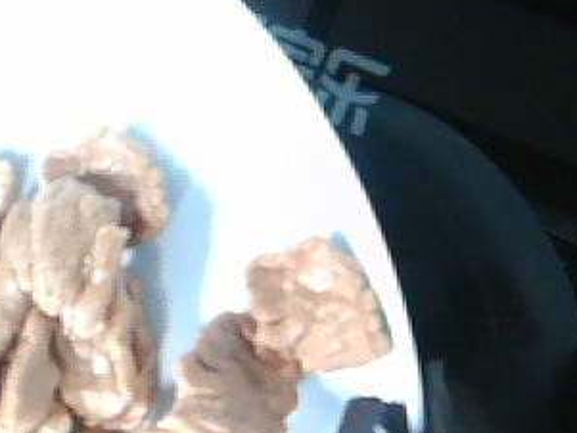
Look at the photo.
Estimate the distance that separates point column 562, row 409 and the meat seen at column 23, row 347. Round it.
About 9 cm
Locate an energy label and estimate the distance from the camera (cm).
Not in this picture
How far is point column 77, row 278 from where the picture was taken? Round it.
About 15 cm
